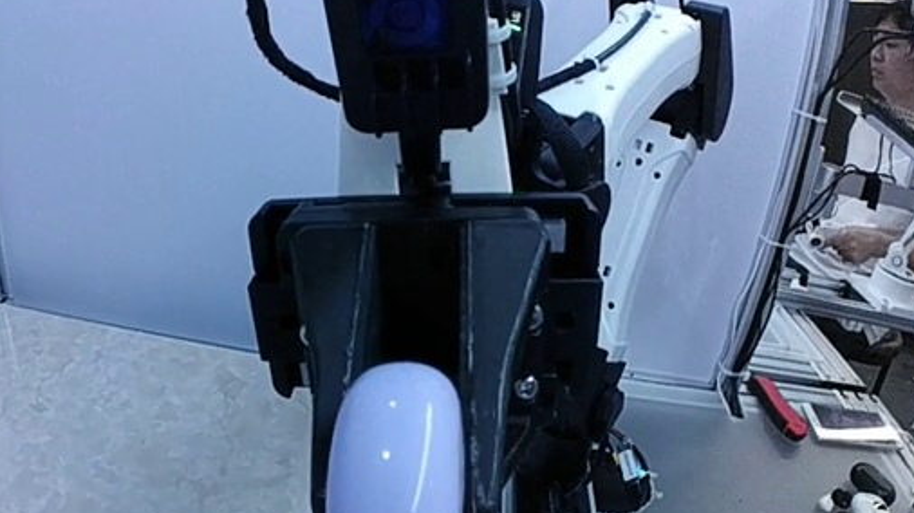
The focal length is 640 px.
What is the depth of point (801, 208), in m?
0.61
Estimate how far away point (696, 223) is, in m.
0.67
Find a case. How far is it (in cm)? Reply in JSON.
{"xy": [394, 497], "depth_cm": 9.7}
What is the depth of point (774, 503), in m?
0.56
